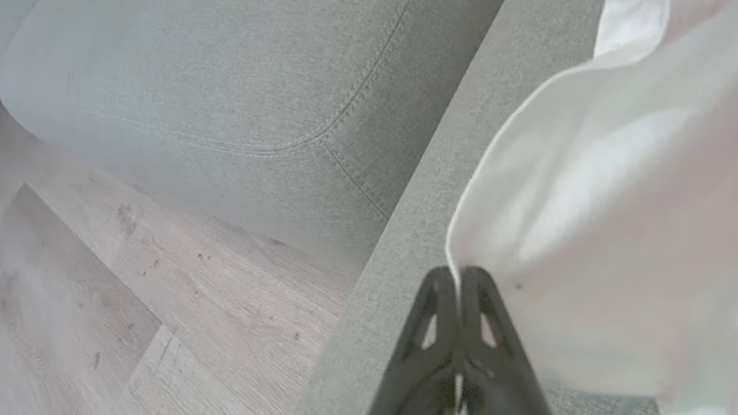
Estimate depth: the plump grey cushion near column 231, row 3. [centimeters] The plump grey cushion near column 231, row 3 sits about 49.7 centimeters away.
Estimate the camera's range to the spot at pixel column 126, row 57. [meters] That's 0.622 meters.
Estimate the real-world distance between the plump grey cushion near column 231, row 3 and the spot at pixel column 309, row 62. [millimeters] Straight line: 149 millimeters.
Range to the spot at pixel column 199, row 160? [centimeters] 49.4 centimeters, roughly.
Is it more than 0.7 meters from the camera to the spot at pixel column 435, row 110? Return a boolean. false
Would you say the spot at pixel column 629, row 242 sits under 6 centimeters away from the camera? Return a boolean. false
